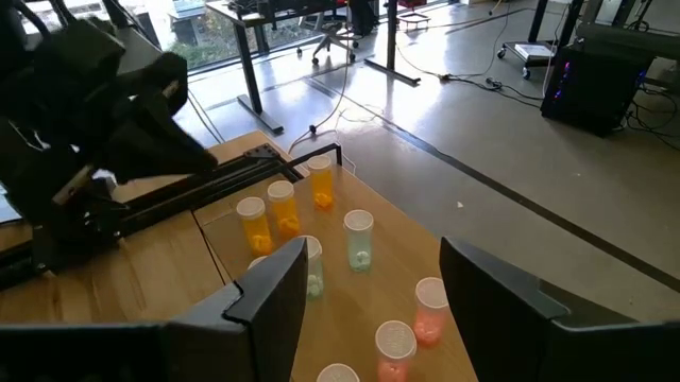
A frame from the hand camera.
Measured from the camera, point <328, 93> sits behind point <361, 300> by 266.0 centimetres.
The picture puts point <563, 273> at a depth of 147.4 centimetres.
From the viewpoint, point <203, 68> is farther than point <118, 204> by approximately 282.6 centimetres.
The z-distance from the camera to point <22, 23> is 26.6 centimetres.
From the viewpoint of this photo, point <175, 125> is 31.8 centimetres away.
